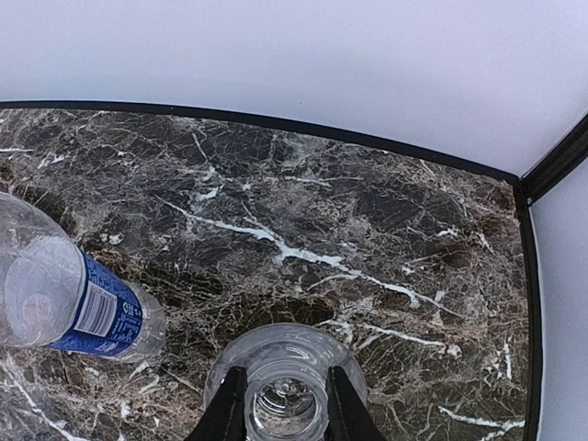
How much distance separates the camera from pixel (529,108)? A rough figure will do. approx. 28 cm
I want to know how far pixel (225,268) is from the camera. A rough figure will do. approx. 28 cm
Depth estimate for pixel (169,287), please. A rough figure will do. approx. 27 cm
Estimate how far from the lens pixel (131,314) is. A rough figure will do. approx. 18 cm
Could you estimate how far pixel (381,96) is from the camera? A rough figure will do. approx. 32 cm
How much is the distance from pixel (381,96) to pixel (225,268)? A rough figure will do. approx. 25 cm
